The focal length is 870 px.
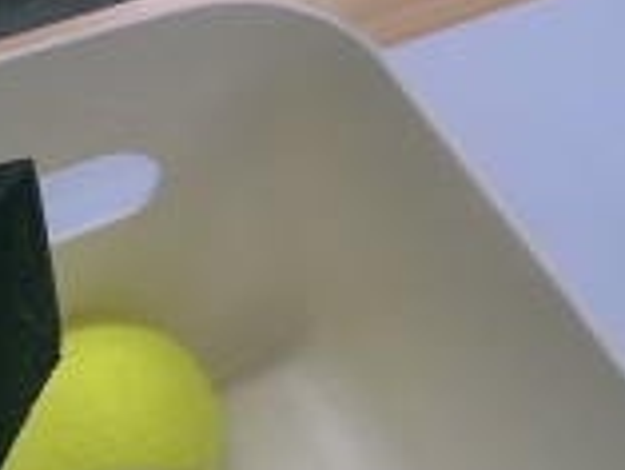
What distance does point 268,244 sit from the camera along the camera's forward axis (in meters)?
0.267

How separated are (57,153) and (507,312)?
0.113 m

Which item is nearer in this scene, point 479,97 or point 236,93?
point 236,93

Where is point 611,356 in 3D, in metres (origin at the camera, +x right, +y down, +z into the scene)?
(0.052, 0.021, 0.147)

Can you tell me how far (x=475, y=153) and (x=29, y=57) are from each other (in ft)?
0.695

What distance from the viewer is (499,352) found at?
18.6 centimetres

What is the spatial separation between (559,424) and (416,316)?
0.184ft

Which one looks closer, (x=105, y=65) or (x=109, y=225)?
(x=105, y=65)

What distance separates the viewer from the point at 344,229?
244 mm

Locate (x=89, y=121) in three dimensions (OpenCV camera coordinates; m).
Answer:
(-0.053, -0.027, 0.210)

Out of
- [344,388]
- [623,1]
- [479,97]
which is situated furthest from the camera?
[623,1]

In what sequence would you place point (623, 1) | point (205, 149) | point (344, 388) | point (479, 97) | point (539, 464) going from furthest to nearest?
point (623, 1) → point (479, 97) → point (344, 388) → point (205, 149) → point (539, 464)

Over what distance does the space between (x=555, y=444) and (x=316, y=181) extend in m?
0.098

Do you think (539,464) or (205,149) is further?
(205,149)

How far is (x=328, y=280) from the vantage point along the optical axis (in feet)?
0.899

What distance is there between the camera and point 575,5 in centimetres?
41.3

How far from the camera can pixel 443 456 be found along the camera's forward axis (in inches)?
9.45

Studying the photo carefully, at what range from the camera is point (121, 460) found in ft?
0.735

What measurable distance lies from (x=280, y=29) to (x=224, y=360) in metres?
0.132

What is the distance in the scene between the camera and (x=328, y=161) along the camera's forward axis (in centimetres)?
22.7

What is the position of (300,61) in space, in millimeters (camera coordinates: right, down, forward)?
(-2, -40, 206)

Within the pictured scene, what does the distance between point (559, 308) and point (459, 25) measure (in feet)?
0.897

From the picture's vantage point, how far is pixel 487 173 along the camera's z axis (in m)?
0.354
